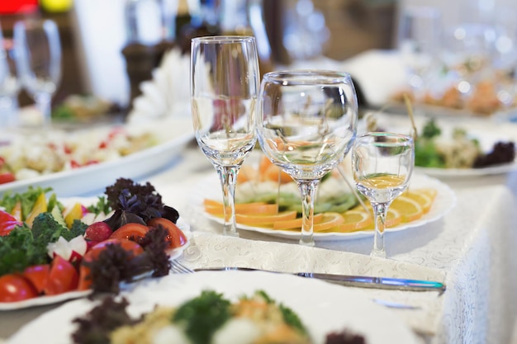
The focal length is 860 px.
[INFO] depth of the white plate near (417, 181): 95.4 centimeters.
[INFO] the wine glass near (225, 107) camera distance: 77.8 centimeters.
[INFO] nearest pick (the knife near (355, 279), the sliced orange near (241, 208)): The knife.
